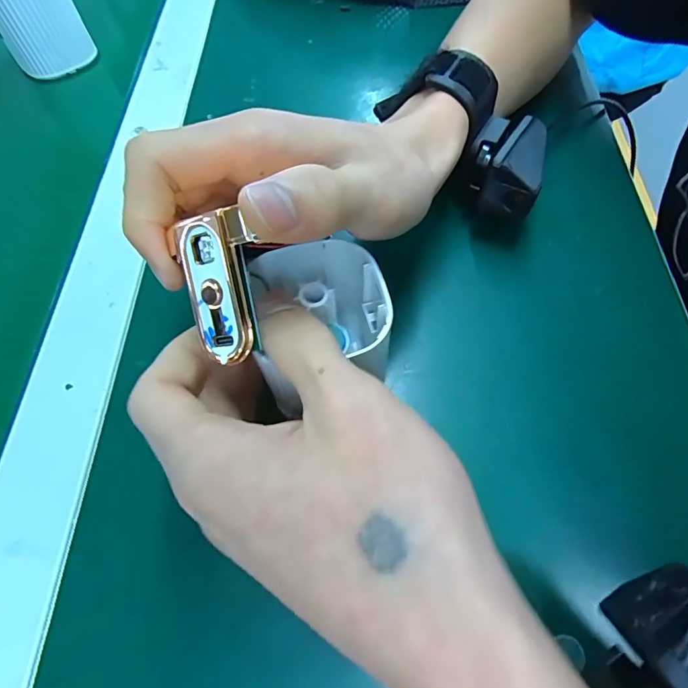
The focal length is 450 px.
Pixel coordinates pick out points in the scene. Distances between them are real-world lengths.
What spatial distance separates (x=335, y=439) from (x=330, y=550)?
1.04 inches

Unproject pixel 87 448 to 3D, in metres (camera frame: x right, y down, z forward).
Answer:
(-0.117, 0.048, 0.211)

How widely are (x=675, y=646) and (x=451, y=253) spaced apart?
7.95 inches

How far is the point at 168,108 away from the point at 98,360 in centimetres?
19.4

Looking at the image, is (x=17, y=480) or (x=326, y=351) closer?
(x=326, y=351)

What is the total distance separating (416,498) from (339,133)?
0.438 ft

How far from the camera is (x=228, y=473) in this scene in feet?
0.390

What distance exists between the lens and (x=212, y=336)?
15.4 cm

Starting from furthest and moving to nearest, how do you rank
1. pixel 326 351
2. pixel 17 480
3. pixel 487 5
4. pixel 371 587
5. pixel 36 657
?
pixel 487 5
pixel 17 480
pixel 36 657
pixel 326 351
pixel 371 587

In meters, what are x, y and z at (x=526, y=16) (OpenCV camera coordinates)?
(0.105, -0.187, 0.253)

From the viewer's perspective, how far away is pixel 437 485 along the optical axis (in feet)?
0.357

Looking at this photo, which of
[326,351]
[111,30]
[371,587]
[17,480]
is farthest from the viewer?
[111,30]

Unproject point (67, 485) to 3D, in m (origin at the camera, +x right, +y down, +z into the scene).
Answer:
(-0.121, 0.063, 0.204)

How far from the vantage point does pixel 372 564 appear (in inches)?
4.00

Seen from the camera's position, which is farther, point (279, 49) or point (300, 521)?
point (279, 49)

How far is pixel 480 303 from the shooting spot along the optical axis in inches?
9.86

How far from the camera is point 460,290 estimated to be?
0.833 feet

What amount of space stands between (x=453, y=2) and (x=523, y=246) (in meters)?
0.258

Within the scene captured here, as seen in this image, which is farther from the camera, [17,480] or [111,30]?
[111,30]

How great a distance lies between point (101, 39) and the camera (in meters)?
1.340

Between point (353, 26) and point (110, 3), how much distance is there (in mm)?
1293

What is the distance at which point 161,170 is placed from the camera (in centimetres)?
15.5

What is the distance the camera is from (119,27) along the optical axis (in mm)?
1355
